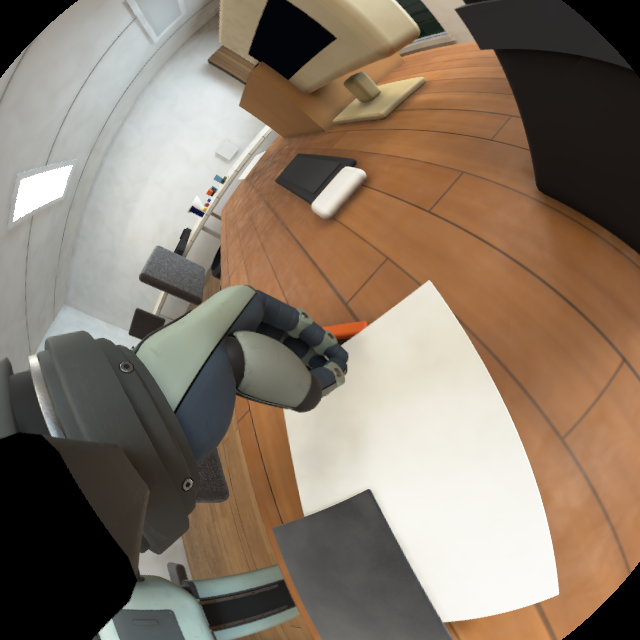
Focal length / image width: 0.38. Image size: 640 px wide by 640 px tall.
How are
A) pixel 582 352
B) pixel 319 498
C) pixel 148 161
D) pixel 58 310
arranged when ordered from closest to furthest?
1. pixel 582 352
2. pixel 319 498
3. pixel 148 161
4. pixel 58 310

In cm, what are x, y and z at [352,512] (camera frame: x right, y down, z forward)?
(2.9, 17.0, 16.5)

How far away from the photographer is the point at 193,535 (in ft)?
6.216

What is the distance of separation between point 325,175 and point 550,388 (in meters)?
0.577

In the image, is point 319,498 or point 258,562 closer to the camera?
point 319,498

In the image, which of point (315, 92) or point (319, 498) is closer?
point (319, 498)

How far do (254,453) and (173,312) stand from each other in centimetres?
515.8

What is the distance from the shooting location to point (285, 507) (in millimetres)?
281

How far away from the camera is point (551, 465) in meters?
0.105

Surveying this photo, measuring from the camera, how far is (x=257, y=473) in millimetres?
349

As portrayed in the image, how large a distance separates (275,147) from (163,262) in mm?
1027

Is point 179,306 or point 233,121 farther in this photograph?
point 179,306

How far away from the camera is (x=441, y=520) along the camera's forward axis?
0.118m

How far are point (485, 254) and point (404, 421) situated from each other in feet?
0.637

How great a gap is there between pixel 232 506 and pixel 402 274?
7.485ft

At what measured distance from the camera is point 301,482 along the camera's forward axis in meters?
0.221

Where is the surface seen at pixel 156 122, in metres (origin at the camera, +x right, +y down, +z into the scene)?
(-2.564, -3.098, 2.251)

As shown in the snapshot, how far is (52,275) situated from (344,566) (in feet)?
16.771

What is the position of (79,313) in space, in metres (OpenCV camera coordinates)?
(-5.241, -0.142, 3.403)

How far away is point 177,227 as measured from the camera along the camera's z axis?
3.550m

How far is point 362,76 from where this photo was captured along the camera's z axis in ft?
1.447

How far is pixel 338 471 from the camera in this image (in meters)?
0.198

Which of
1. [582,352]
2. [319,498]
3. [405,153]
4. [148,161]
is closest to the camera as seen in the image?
[582,352]
